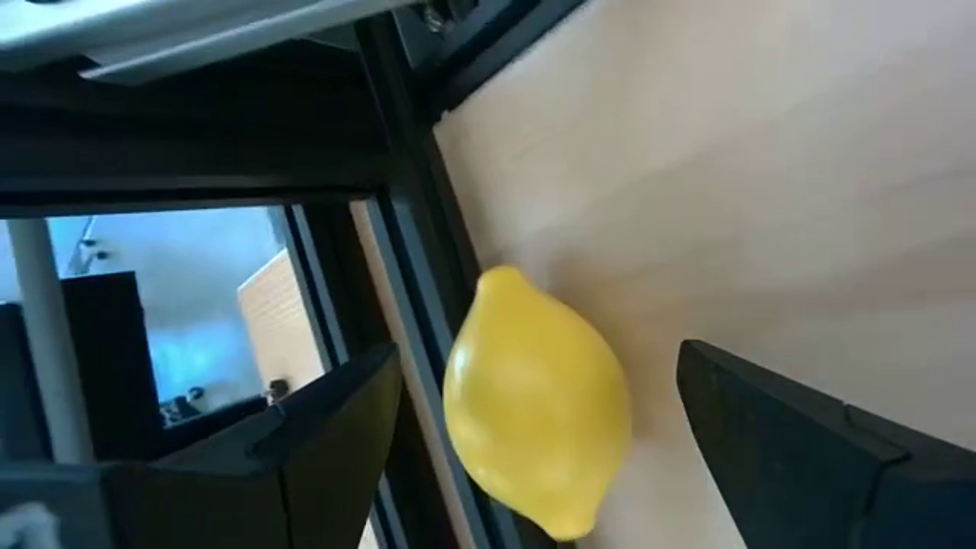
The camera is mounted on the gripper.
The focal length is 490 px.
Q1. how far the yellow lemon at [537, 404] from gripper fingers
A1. 0.4 inches

